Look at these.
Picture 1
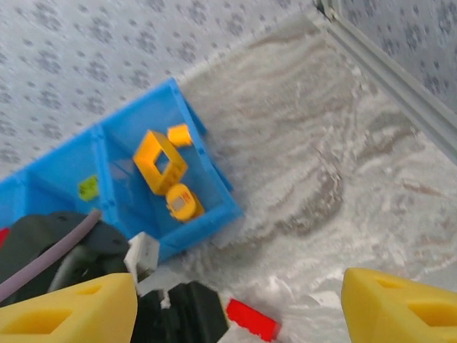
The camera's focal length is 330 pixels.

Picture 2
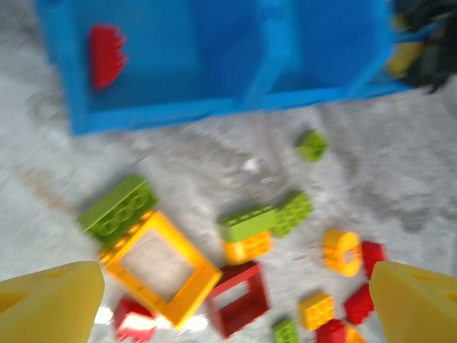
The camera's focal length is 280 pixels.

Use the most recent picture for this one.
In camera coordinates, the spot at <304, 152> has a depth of 36.7 cm.
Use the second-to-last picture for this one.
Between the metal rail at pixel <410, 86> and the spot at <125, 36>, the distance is 52.2 cm.
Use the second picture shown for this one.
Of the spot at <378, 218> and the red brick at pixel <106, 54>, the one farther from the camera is the spot at <378, 218>.
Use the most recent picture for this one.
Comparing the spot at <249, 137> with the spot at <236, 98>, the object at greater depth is the spot at <249, 137>.
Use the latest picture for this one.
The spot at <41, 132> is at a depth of 23.2 cm.
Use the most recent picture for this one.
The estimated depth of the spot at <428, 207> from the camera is 55.9 cm.
